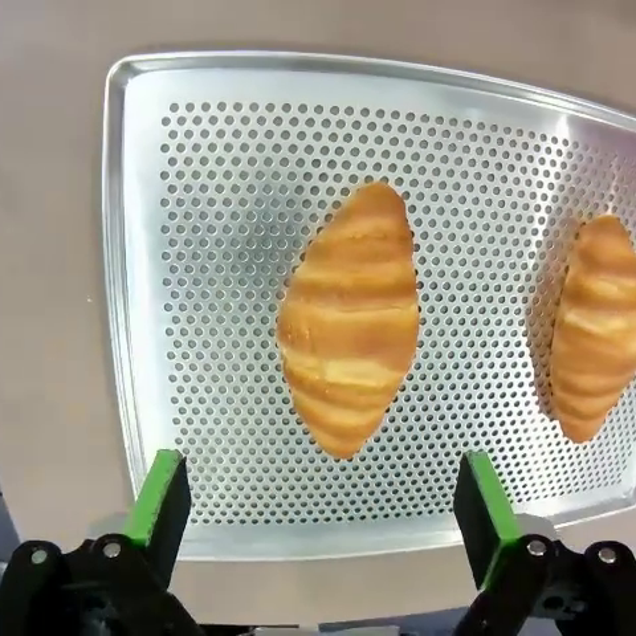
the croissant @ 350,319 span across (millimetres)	70
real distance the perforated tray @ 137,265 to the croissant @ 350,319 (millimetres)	117
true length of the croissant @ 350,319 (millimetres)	118
